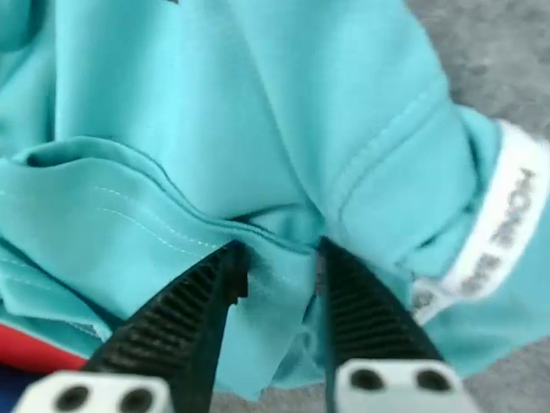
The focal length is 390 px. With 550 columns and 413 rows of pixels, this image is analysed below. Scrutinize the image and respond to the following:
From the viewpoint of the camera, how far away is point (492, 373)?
0.132 metres

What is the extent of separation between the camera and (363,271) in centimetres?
11.0

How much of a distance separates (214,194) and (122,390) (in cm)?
6.0

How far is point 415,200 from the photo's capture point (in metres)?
0.100

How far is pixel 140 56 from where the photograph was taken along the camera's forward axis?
11.3 centimetres

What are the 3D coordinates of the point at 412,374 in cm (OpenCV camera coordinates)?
(2.6, 3.2, 7.6)

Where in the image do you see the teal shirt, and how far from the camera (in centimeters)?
(214, 111), 10.9 centimeters

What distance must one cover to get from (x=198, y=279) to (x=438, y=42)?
8.6cm

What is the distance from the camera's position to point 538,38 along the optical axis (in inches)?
3.53

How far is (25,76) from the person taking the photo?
0.121m

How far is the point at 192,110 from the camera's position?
10.9 centimetres

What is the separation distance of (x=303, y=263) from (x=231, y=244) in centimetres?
2.3

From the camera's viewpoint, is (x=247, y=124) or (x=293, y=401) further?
(x=293, y=401)

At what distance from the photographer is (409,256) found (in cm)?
10.5

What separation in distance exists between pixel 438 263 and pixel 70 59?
115 millimetres

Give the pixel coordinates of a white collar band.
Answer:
[501,225]

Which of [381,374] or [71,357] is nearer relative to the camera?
[381,374]

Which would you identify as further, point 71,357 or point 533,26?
point 71,357

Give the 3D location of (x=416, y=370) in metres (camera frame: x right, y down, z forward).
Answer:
(0.027, 0.032, 0.077)
